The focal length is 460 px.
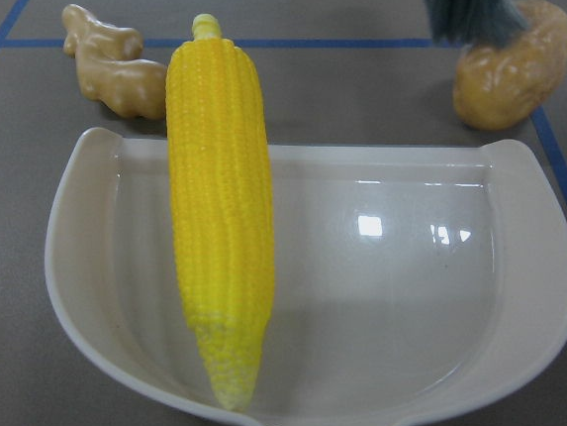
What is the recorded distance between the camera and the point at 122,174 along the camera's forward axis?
0.893 ft

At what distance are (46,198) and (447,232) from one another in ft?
0.759

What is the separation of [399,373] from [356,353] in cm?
2.1

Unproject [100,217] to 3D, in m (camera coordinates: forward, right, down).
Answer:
(0.250, -0.099, 0.002)

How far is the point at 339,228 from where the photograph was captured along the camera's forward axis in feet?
0.826

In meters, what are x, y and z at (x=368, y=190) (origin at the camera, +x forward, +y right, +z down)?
(0.265, 0.049, -0.013)

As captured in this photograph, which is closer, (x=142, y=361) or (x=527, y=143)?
(x=142, y=361)

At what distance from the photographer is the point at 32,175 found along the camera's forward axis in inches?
11.17

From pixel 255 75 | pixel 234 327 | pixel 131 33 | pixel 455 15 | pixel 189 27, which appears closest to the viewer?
pixel 234 327

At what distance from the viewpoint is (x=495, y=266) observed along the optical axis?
237 millimetres

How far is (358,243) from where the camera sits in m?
0.247

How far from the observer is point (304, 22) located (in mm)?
368

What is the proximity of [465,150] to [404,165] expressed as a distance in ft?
0.133

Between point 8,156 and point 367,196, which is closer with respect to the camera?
point 367,196

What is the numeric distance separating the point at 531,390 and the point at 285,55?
0.266m

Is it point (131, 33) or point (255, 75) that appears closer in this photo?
point (255, 75)

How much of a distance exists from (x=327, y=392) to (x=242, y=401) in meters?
0.038

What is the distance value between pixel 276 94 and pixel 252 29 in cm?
7.9

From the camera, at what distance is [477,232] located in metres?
0.249

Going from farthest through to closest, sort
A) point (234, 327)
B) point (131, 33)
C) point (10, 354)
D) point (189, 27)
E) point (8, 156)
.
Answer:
point (189, 27)
point (131, 33)
point (8, 156)
point (10, 354)
point (234, 327)

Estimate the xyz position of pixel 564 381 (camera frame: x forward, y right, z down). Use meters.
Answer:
(0.206, 0.128, 0.077)

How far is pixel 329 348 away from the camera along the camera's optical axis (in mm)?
216

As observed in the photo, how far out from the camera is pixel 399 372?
209 millimetres
